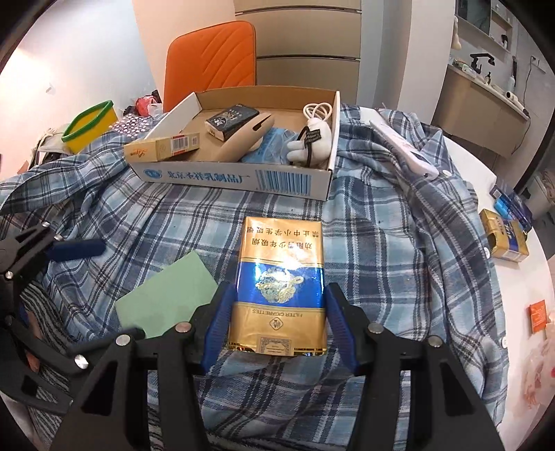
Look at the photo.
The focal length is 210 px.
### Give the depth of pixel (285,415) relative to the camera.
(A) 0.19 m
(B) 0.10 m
B

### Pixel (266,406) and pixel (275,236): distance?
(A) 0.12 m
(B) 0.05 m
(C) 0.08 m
A

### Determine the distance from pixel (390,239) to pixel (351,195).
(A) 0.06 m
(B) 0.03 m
A

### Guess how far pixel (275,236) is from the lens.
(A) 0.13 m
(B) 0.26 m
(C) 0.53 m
A

